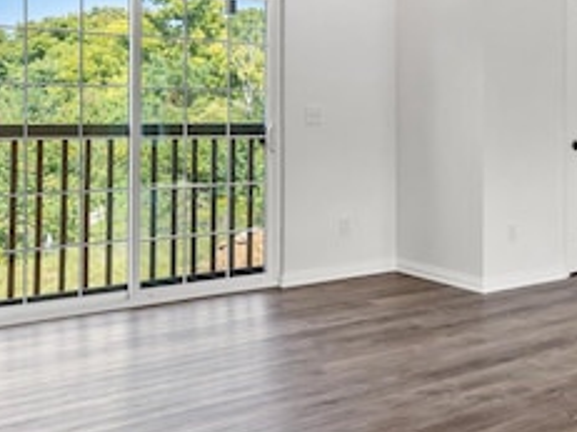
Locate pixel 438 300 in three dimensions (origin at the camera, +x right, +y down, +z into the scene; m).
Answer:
(0.94, 0.53, 4.99)

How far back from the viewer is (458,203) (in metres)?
5.33

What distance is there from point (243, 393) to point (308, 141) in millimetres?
2394

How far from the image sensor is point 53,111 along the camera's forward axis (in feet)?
16.3

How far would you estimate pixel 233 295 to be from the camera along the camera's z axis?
5459 millimetres

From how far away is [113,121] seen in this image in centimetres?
512

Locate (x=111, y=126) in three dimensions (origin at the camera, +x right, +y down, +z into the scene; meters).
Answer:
(-1.03, -0.56, 5.11)

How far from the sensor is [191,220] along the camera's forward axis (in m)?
5.39

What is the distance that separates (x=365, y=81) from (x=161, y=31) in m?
1.45

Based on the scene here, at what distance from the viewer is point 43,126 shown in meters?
4.96

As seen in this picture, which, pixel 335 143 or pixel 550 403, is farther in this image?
pixel 335 143

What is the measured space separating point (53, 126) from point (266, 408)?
2427 mm

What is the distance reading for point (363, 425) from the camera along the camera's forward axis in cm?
309

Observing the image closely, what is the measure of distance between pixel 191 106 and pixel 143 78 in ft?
1.12

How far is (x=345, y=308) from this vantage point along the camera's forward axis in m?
4.92

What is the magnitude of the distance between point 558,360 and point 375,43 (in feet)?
9.49

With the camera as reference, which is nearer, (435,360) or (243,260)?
(435,360)

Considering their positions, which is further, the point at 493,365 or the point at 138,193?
the point at 138,193

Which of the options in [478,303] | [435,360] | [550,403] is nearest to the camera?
[550,403]

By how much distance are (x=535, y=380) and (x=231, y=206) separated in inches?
104

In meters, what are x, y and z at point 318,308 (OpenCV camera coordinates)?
(0.20, 0.55, 4.95)

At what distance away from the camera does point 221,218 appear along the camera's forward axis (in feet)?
18.0

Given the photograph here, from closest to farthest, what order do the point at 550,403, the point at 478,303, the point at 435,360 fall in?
the point at 550,403 < the point at 435,360 < the point at 478,303
